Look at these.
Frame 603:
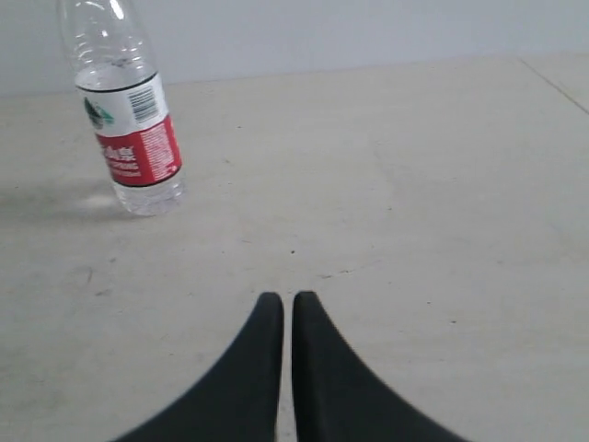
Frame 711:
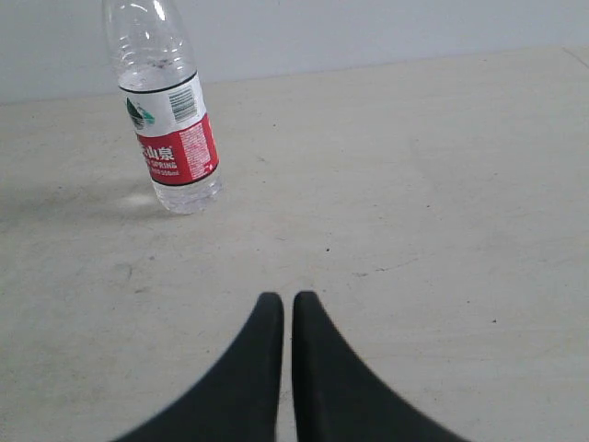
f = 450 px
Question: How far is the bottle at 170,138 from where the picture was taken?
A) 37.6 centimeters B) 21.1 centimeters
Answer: A

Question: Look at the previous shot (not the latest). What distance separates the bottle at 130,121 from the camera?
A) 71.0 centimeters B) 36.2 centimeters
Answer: B

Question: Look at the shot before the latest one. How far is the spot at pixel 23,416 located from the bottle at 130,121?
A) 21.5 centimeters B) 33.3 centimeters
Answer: A

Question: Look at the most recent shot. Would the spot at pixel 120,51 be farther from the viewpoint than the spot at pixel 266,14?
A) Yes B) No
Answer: B

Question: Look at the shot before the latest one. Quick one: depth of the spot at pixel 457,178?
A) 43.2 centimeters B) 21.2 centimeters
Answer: A

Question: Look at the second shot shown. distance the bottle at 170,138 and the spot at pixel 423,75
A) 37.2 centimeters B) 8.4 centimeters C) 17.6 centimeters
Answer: A

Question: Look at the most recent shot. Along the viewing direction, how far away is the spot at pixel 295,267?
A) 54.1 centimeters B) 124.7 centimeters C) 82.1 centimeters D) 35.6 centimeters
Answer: D

